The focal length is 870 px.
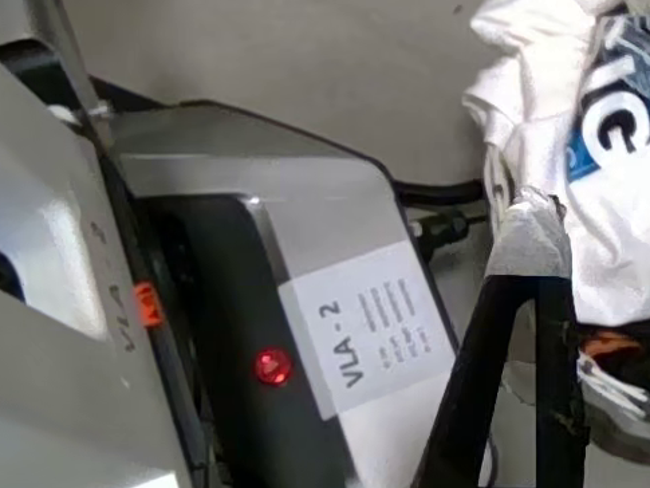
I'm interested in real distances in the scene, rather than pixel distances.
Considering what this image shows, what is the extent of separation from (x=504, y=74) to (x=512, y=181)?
3.11 inches

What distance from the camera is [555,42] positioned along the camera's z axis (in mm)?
552

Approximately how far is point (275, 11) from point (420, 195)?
280 millimetres

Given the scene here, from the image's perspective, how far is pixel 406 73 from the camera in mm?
964

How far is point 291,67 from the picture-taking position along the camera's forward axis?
978mm

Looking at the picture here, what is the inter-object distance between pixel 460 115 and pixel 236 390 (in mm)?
443

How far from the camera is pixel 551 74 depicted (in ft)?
1.79

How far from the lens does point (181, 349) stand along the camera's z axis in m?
0.58

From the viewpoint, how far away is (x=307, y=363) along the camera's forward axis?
624 mm

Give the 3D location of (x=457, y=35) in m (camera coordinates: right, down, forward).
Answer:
(0.149, -0.233, 0.974)

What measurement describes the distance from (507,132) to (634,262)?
0.407ft

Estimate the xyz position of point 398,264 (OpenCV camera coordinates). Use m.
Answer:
(0.054, 0.015, 0.631)

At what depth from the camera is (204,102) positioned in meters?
0.71

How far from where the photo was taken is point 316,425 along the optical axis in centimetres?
61.0

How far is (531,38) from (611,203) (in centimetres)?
13.1

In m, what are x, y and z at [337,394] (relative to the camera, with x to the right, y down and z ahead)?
(0.010, 0.104, 0.612)

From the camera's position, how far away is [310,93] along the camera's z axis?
96.6 centimetres

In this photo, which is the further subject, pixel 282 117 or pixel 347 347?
pixel 282 117

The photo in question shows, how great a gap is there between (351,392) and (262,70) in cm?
47.6
